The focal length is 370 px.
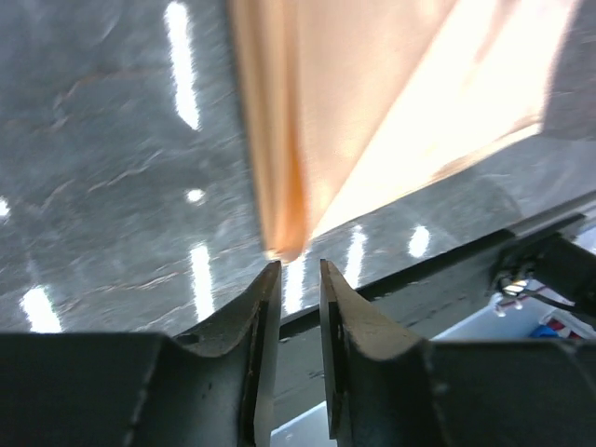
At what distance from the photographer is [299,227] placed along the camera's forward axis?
0.202 m

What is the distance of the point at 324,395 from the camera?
1.110 ft

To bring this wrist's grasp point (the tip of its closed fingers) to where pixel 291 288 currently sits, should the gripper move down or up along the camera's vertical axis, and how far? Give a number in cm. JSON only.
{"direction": "down", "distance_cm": 2.2}

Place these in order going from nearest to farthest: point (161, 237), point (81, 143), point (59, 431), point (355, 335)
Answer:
point (59, 431), point (355, 335), point (81, 143), point (161, 237)

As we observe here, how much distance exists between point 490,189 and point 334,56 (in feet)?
0.724

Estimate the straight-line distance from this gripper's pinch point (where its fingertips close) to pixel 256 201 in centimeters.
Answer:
5.0

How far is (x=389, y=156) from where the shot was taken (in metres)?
0.219

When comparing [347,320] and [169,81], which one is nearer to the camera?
[347,320]

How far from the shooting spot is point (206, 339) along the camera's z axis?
7.4 cm

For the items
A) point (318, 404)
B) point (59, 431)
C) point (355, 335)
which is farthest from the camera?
point (318, 404)

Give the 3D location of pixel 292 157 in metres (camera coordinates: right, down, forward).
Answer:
(-0.005, -0.033, 0.178)

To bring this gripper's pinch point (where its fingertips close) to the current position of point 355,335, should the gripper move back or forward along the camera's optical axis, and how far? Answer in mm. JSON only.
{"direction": "back", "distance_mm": 71}

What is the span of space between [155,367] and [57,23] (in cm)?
11.8

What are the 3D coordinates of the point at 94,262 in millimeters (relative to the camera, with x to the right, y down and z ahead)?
(-88, 16, 153)

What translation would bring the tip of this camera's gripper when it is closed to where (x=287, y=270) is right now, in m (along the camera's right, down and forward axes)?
(-0.008, 0.009, 0.075)

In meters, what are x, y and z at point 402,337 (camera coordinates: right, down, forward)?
(0.021, 0.024, 0.078)

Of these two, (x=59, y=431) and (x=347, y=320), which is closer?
(x=59, y=431)

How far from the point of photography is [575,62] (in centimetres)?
28.6

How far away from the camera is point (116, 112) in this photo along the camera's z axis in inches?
5.04

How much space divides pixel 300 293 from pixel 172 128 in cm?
14.0

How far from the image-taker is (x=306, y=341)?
278 mm

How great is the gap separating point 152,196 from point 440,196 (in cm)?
21.0

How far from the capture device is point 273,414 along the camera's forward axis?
0.302m

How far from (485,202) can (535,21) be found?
147 millimetres

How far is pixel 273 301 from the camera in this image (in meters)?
0.112

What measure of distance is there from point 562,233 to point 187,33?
1.704 feet
